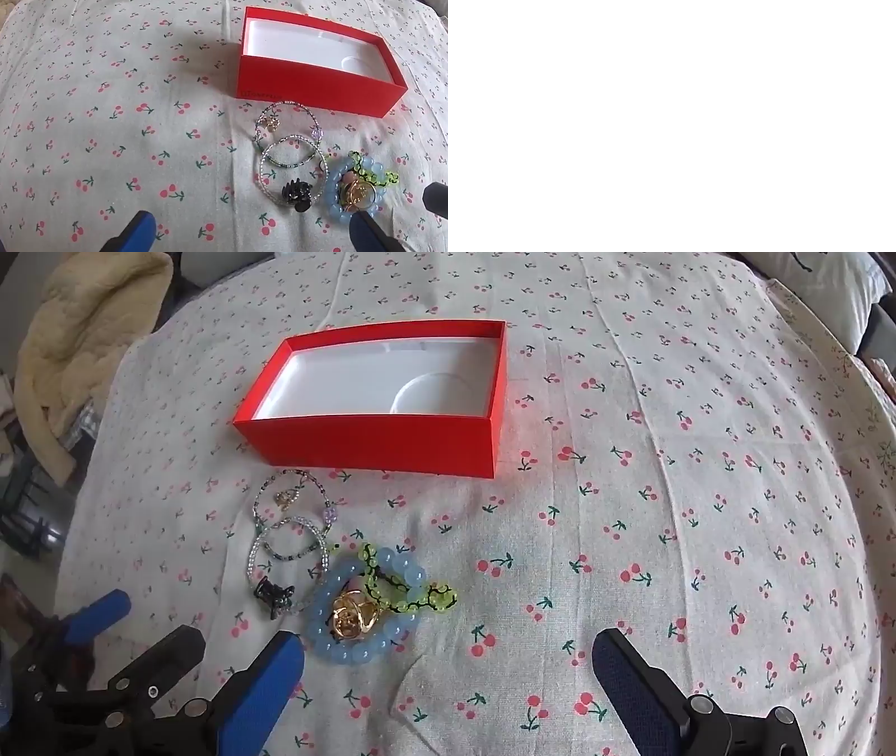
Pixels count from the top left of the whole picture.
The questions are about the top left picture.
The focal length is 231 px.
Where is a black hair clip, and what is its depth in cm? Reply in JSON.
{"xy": [296, 194], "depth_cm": 17.6}
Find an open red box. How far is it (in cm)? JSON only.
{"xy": [313, 88], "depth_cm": 21.1}
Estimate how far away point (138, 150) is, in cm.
17.7
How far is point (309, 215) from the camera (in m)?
0.176
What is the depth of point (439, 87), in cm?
30.3
